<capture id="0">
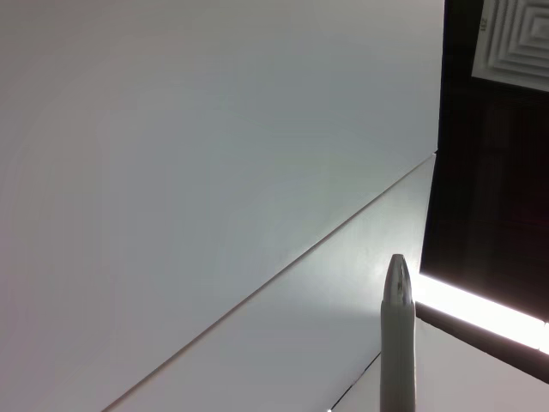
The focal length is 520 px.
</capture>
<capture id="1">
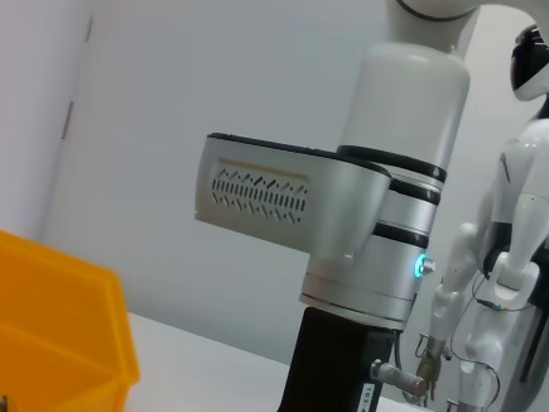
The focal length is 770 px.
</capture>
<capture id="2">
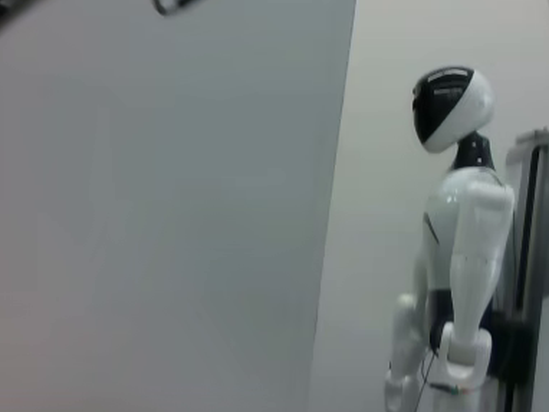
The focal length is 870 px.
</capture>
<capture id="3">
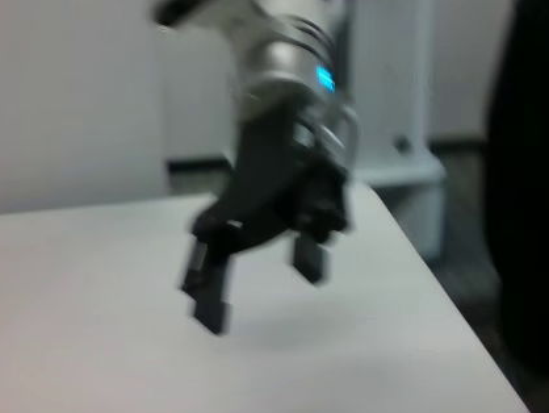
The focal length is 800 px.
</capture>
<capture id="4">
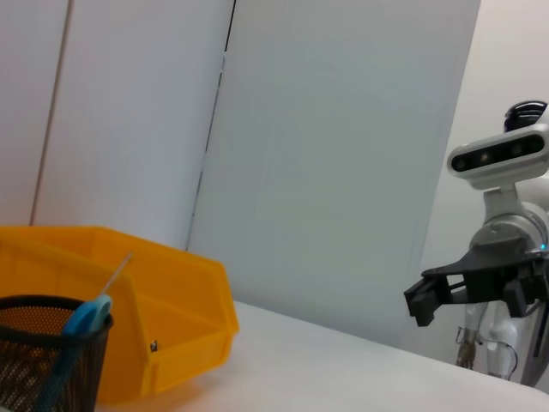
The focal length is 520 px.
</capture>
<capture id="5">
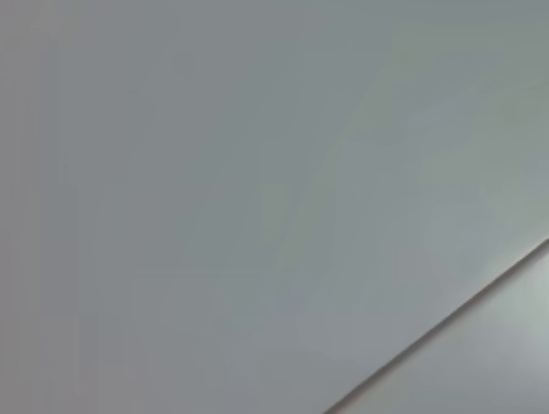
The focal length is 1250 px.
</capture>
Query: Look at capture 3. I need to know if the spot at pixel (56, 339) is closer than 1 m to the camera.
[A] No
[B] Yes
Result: [B]
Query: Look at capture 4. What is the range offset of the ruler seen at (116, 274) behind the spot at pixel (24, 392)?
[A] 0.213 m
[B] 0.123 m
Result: [B]
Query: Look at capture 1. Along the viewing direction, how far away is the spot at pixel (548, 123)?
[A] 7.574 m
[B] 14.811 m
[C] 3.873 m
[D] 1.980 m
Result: [D]
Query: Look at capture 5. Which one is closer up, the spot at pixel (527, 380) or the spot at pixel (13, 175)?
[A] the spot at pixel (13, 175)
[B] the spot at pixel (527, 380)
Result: [A]
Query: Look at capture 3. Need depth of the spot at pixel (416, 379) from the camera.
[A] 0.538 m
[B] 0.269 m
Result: [A]
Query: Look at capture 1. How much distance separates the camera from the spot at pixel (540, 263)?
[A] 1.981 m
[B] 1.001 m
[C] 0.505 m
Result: [A]
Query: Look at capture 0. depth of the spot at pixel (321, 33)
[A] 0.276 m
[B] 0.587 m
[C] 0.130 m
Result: [B]
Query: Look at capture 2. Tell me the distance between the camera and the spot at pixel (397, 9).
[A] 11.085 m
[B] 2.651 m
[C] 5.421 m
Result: [B]
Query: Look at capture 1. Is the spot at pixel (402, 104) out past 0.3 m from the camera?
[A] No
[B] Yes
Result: [B]
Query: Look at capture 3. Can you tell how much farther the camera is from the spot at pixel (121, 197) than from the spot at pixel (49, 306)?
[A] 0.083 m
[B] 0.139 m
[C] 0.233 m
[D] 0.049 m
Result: [C]
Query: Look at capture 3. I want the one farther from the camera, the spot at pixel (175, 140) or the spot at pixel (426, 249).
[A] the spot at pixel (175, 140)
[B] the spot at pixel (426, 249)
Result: [A]
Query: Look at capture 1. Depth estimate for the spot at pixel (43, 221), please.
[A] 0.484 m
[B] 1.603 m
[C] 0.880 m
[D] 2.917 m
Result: [C]
